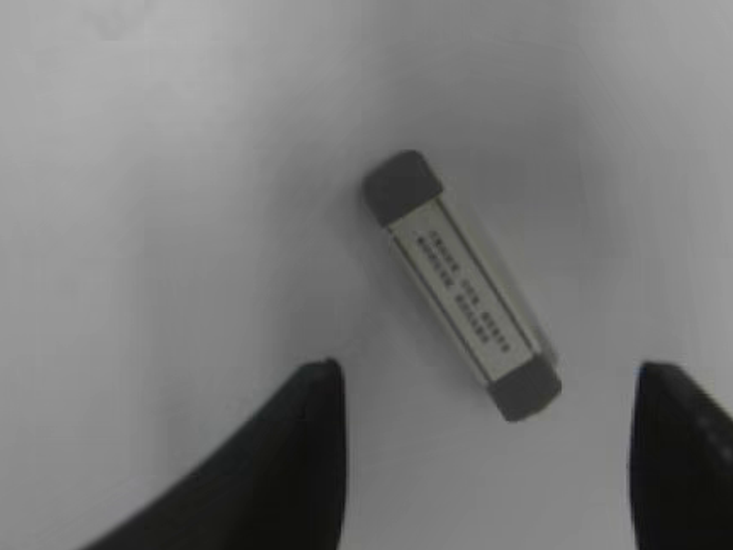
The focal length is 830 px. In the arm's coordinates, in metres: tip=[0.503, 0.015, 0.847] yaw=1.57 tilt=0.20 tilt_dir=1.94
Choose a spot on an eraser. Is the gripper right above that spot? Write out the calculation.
Eraser: at (442, 246)
Going straight down, the gripper lands at: (427, 272)
Gap right in the image: about 0.003 m
Gap up in the image: about 0.006 m
Image right, in the arm's axes = (cos(yaw), sin(yaw)) = (cos(1.57), sin(1.57)) = (0.001, 1.000)
Image up, in the arm's axes = (-sin(yaw), cos(yaw)) = (-1.000, 0.001)
Move = gap right * image right + gap up * image up = 0.003 * (0.001, 1.000) + 0.006 * (-1.000, 0.001) = (-0.006, 0.003) m
New position = tip + move = (0.503, 0.015) + (-0.006, 0.003) = (0.497, 0.018) m
Length of the move = sqrt((-0.006)^2 + 0.003^2) = 0.007 m
Lined up (within 0.02 m)? 0.007 < 0.02, so yes
